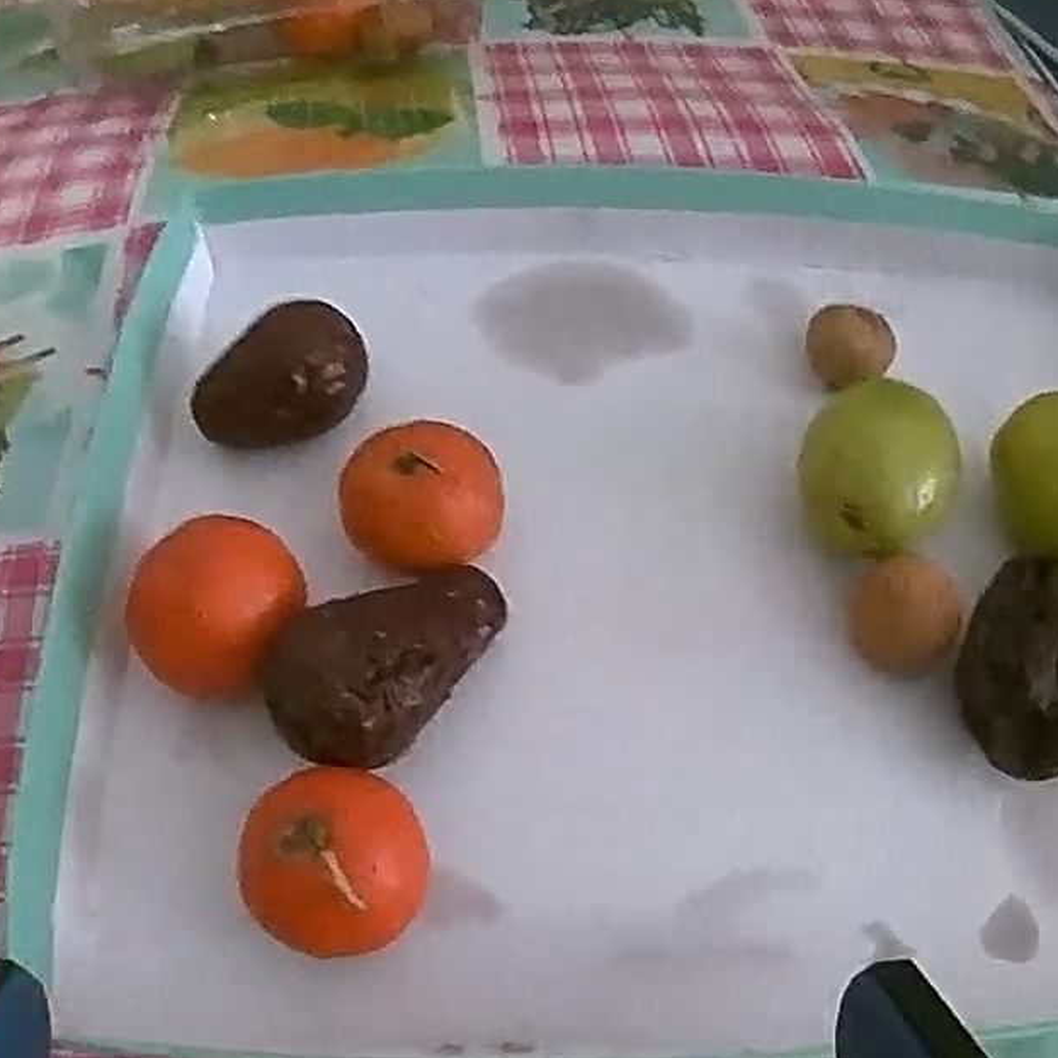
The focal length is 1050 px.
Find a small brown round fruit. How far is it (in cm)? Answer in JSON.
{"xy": [909, 609], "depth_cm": 20.9}
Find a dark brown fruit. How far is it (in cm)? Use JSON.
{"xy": [359, 671], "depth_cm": 20.0}
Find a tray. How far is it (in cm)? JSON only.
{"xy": [681, 817], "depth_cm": 21.3}
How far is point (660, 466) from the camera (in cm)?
25.3
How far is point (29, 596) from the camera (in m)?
0.25
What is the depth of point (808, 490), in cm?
22.6
